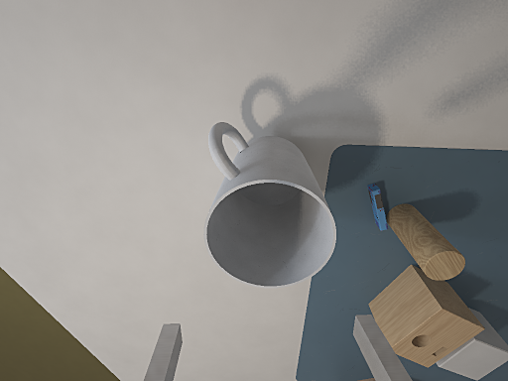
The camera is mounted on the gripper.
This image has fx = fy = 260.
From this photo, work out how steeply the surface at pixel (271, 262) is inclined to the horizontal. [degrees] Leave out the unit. 89
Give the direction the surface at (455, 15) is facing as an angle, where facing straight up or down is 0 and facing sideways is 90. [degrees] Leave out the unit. 0
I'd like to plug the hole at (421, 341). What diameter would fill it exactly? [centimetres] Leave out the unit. 2.1
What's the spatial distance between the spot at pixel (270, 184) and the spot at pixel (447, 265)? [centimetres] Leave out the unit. 17.6
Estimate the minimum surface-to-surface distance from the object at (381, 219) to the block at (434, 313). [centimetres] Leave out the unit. 7.8
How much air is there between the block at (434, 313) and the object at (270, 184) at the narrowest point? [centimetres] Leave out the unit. 17.2
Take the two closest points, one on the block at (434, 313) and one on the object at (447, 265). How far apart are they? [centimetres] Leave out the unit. 5.9
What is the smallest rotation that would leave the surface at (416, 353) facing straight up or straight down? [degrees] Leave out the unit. 0
